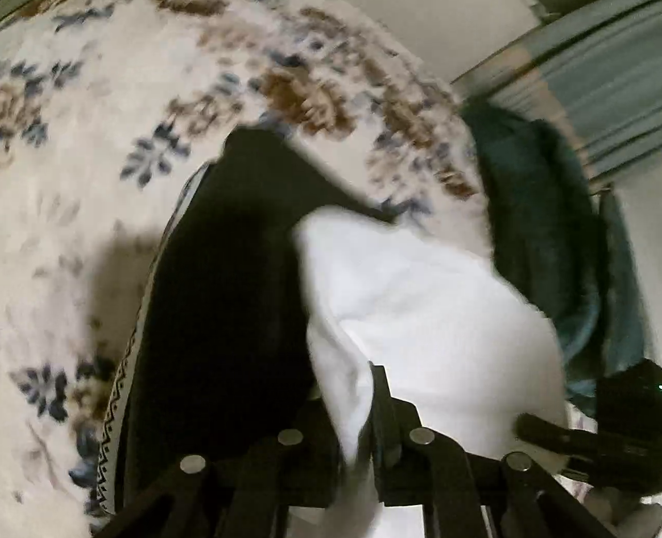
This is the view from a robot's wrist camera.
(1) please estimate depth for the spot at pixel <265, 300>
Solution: Roughly 13.7 cm.
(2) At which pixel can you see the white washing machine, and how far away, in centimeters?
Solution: Not visible.
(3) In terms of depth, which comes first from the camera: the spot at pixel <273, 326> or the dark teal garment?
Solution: The spot at pixel <273, 326>.
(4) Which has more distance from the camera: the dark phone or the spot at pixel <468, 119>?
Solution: Dark phone not found.
